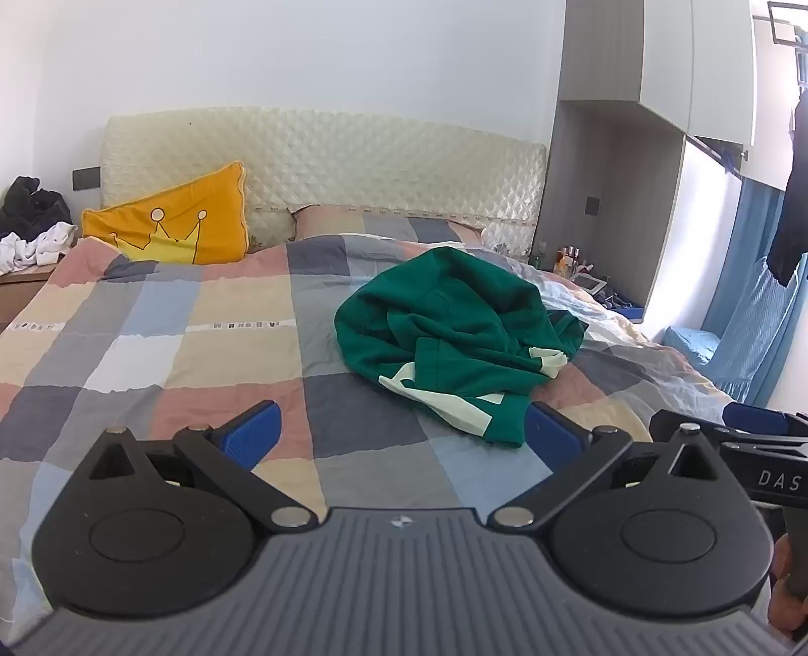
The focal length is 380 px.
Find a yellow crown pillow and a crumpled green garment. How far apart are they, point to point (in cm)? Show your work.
Yellow crown pillow: pixel (177, 222), depth ≈ 106.8 cm
Crumpled green garment: pixel (455, 328), depth ≈ 67.4 cm
Offset across the image ≈ 89.8 cm
Depth offset = 106.8 − 67.4 = 39.4 cm
Total distance = √(offset across the image² + depth offset²) = √(89.8² + 39.4²) = 98.1 cm
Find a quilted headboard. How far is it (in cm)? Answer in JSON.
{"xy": [323, 157], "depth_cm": 129.2}
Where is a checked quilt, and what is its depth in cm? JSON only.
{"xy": [167, 323], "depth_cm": 72.2}
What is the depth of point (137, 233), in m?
1.016
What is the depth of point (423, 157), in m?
1.389
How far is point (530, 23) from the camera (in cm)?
130.1
